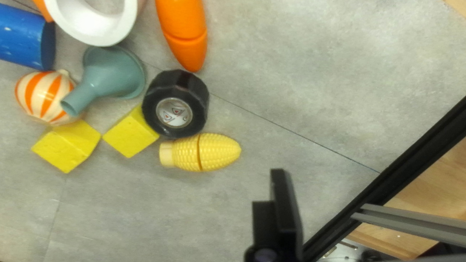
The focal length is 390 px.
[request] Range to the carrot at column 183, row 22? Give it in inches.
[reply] I'd estimate 11.0 in.
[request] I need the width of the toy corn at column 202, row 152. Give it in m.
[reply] Close to 0.036 m.
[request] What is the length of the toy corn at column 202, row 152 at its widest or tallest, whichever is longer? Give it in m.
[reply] Roughly 0.079 m at its longest.
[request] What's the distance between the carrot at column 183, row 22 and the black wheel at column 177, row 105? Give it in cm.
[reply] ~7.3 cm
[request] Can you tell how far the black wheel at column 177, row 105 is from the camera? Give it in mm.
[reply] Around 330 mm.
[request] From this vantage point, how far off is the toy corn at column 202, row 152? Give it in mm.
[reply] 362 mm, roughly.
